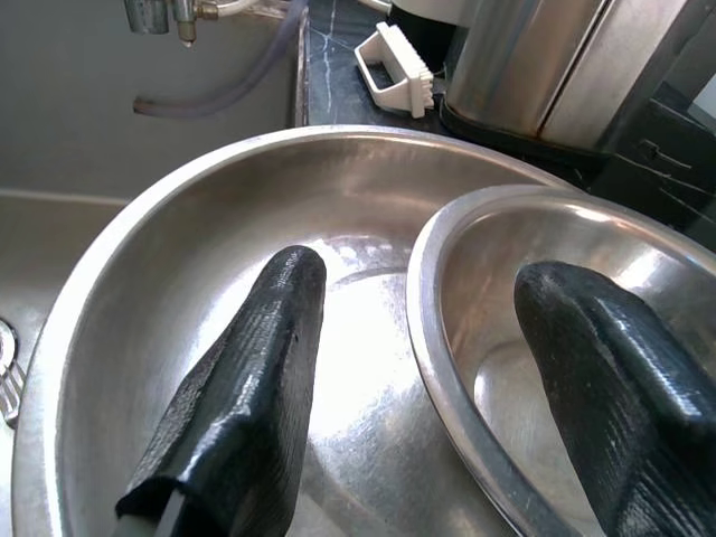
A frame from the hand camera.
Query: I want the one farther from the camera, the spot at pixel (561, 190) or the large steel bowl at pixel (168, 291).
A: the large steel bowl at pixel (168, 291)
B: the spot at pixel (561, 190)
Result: B
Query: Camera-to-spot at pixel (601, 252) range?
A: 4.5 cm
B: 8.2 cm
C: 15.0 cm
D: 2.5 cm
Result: C
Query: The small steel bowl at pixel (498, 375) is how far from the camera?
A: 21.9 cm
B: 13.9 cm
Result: B
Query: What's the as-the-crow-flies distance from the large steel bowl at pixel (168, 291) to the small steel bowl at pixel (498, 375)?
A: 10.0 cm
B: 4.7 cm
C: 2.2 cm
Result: A
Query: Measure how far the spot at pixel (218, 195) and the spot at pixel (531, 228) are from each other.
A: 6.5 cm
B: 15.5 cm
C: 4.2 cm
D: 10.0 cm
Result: D
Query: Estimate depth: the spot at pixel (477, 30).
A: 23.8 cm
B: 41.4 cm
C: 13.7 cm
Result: A
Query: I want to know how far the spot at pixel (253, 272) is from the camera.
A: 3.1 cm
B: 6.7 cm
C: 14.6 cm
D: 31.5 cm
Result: C
